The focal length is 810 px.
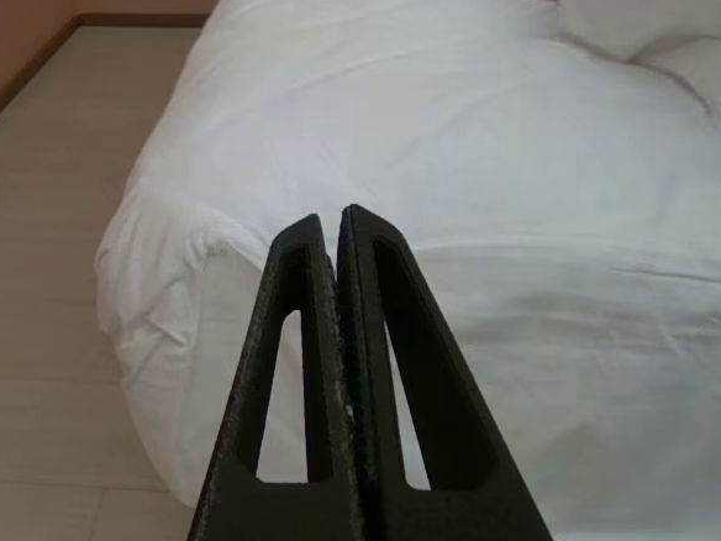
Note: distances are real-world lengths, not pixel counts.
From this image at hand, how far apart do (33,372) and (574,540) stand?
0.866m

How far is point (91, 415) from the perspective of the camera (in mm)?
1082

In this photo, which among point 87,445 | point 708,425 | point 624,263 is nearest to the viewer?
point 624,263

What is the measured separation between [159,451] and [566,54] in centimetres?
44.0

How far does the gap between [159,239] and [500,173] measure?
21.0cm

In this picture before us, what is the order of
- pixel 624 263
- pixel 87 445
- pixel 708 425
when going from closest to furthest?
pixel 624 263 → pixel 708 425 → pixel 87 445

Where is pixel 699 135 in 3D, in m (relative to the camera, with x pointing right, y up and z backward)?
(0.214, 0.086, -0.540)

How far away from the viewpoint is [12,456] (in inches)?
39.66

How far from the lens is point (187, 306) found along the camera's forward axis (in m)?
0.483

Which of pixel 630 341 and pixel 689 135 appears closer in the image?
pixel 630 341

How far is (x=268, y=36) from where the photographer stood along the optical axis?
26.79 inches

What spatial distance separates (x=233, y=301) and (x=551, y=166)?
0.210 meters

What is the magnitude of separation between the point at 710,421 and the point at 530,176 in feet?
0.602

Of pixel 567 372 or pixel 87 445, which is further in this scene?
pixel 87 445

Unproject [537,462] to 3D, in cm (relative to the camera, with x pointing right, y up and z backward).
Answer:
(10.9, -12.1, -51.7)

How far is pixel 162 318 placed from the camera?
487 mm

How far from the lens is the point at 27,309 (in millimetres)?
1278

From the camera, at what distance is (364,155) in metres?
0.510

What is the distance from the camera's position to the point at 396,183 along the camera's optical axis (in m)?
0.495

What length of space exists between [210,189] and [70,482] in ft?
2.138

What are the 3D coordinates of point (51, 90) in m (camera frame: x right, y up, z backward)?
(-0.839, 0.487, -2.091)

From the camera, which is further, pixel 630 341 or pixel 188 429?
pixel 188 429

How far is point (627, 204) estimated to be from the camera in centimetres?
48.8
